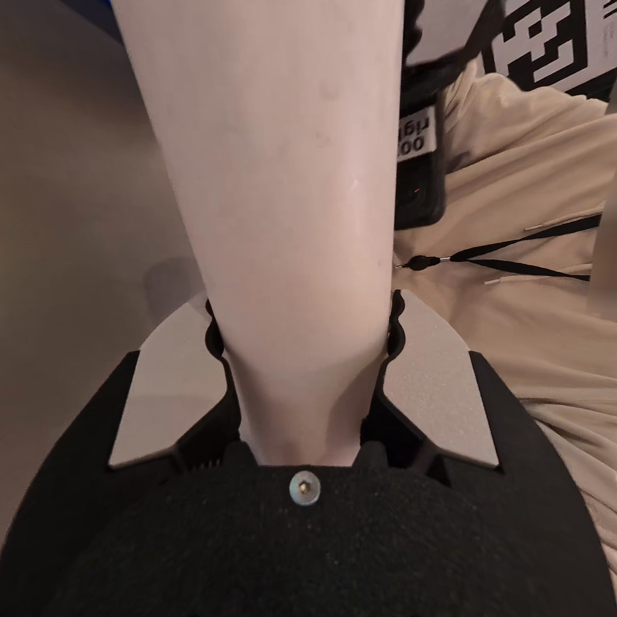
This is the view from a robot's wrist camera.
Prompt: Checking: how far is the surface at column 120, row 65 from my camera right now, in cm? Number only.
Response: 23.0

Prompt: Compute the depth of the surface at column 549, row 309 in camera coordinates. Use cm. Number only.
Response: 37.8

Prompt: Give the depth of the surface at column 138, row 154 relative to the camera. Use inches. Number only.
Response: 9.1

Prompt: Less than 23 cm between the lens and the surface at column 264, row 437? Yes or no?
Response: yes

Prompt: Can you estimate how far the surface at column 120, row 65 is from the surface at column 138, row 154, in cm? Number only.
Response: 8.1

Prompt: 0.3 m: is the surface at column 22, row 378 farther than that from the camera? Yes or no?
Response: no

